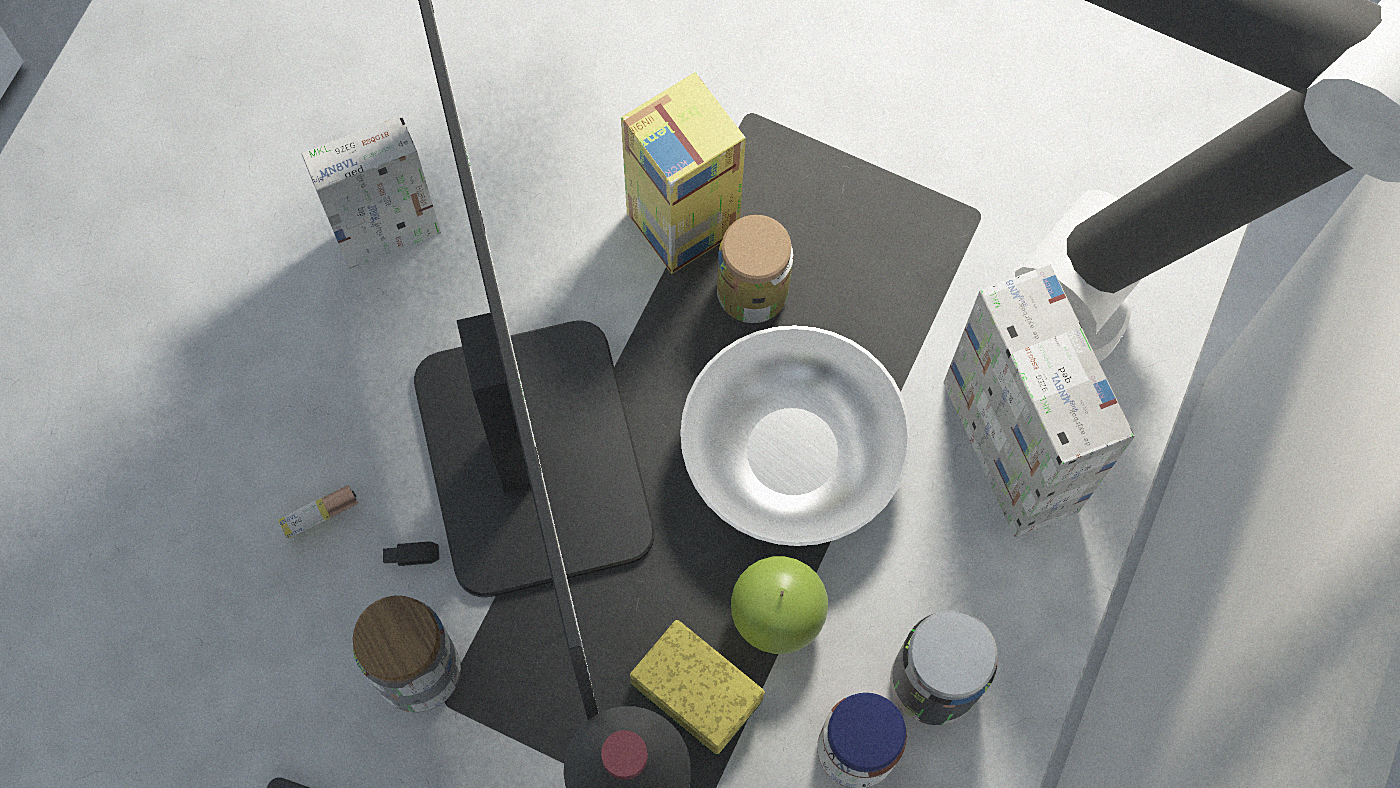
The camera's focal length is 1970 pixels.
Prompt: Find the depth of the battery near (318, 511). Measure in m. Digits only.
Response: 1.64

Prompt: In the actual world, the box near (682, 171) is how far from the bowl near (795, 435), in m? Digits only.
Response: 0.26

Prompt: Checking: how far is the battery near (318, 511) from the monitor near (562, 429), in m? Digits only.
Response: 0.21

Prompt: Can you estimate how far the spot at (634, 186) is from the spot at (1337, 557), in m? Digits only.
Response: 0.64

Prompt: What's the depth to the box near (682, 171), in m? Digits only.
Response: 1.55

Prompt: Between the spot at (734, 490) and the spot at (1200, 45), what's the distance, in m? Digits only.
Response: 0.62

